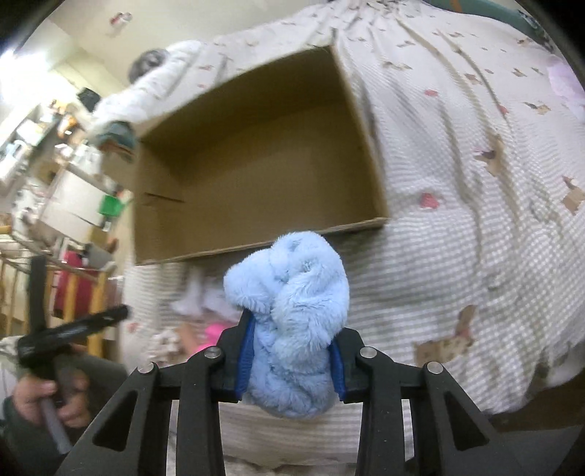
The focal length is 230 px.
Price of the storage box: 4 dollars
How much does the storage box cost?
The storage box costs 4 dollars.

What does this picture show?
It shows a black gripper holding a fluffy light-blue item near an open brown box on a bed.

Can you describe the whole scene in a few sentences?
A black gripper holds a fluffy light-blue item above a bed covered with a pale, patterned, rumpled blanket. An open, empty brown box sits on the bed, with some pink and white items beside it. At the left, a hand grips a dark device, and the cluttered room behind is blurry.

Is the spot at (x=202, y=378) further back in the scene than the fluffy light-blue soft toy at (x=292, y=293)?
nope

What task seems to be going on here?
A gripper seems to be picking up soft items on a bed to put them in a box.

